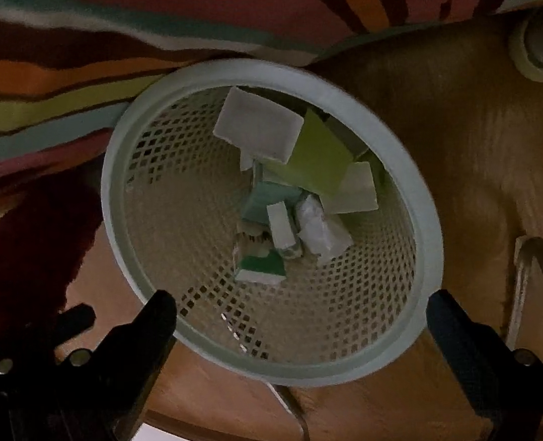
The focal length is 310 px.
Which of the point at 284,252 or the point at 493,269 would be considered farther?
the point at 493,269

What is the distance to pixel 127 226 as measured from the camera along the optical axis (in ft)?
0.812

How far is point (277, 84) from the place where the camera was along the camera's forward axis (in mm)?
150

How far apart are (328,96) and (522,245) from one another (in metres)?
0.389

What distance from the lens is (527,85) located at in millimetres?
259

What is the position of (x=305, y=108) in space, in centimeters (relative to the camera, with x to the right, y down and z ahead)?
(2.1, -7.2, 18.8)

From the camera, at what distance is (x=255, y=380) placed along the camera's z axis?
661mm

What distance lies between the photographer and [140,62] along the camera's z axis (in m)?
0.114

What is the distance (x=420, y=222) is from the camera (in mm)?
153

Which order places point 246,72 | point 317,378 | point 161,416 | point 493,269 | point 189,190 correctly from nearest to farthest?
1. point 246,72
2. point 317,378
3. point 189,190
4. point 493,269
5. point 161,416

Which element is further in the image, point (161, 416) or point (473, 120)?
point (161, 416)

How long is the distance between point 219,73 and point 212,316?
0.727ft

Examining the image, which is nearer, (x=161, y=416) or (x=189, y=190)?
(x=189, y=190)

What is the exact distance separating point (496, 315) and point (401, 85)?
408 millimetres

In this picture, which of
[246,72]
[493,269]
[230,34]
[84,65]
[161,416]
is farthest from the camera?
[161,416]

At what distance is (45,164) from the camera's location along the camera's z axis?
18.9cm

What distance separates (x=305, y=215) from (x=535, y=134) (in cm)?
32.7

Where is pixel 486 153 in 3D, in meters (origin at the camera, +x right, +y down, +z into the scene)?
(0.276, -0.085, 0.319)

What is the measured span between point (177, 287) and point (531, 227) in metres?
0.473

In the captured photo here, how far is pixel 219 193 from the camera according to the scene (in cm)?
35.2

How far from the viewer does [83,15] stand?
59 millimetres

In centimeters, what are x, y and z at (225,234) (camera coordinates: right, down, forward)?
(-5.3, 1.6, 34.9)

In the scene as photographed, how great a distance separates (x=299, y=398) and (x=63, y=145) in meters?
0.707
